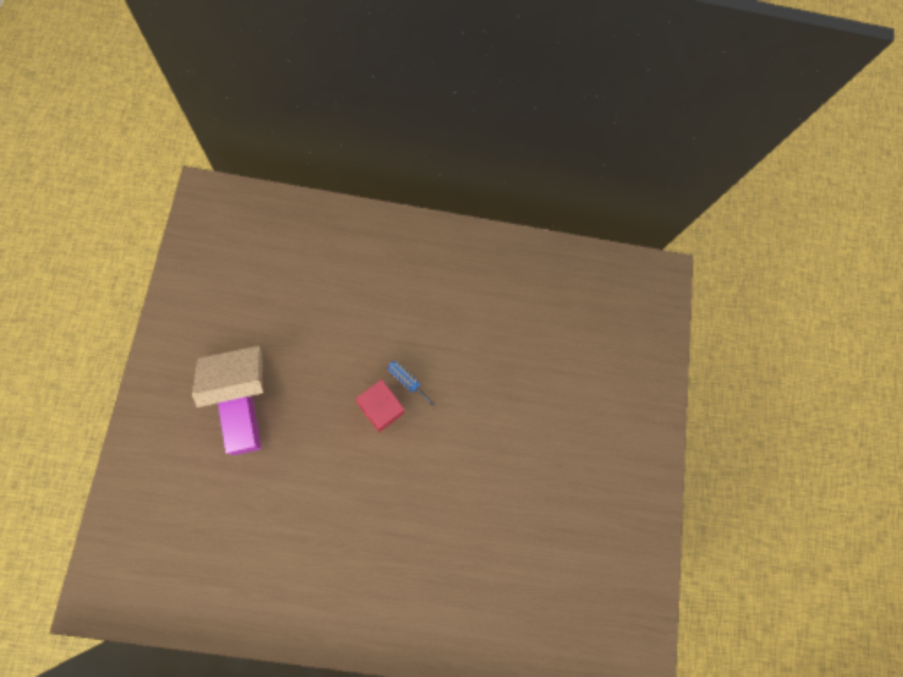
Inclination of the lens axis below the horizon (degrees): 74
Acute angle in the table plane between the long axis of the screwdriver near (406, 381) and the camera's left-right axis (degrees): 43
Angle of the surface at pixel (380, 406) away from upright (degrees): 90
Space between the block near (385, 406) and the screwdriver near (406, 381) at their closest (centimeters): 2.7
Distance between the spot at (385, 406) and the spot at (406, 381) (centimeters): 7.8
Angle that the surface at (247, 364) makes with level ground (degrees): 42
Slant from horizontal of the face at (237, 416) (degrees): 0
